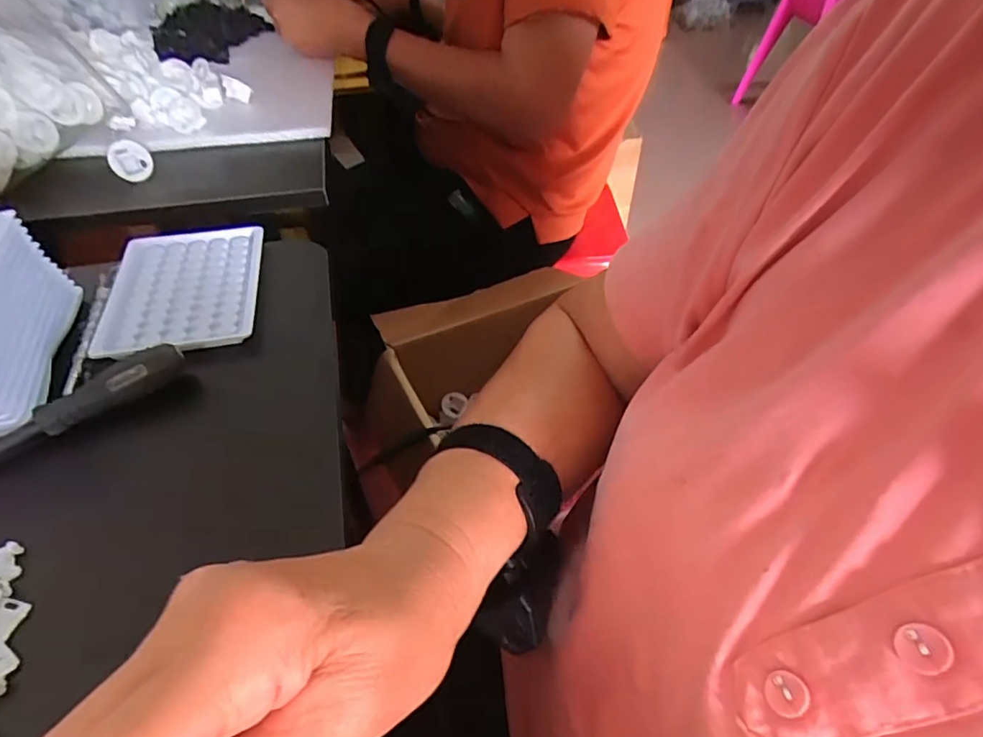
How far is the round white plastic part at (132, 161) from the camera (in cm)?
47.7
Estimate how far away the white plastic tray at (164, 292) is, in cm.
38.6
